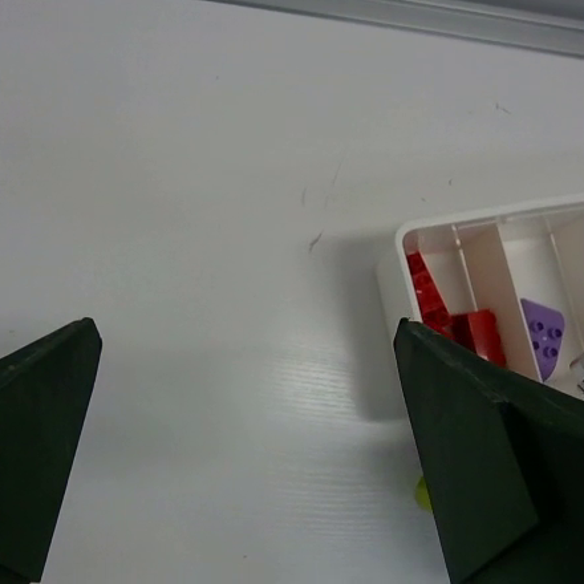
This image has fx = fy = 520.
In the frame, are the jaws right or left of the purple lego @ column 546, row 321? Left.
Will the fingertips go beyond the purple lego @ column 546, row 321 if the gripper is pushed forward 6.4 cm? Nope.
